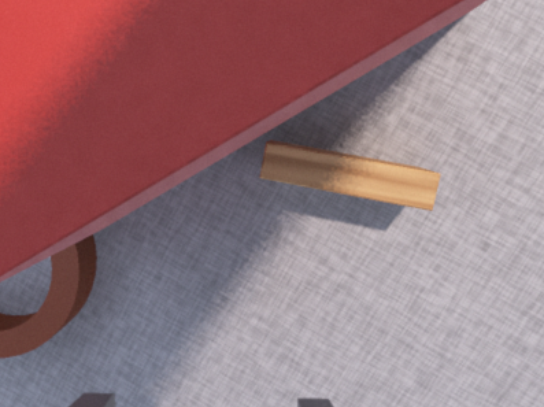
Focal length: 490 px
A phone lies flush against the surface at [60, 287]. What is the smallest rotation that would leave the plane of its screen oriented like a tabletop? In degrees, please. about 0°
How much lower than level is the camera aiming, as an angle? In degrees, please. about 81°
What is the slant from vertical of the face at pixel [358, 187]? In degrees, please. about 89°
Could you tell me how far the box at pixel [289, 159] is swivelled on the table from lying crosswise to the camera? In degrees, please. about 11°
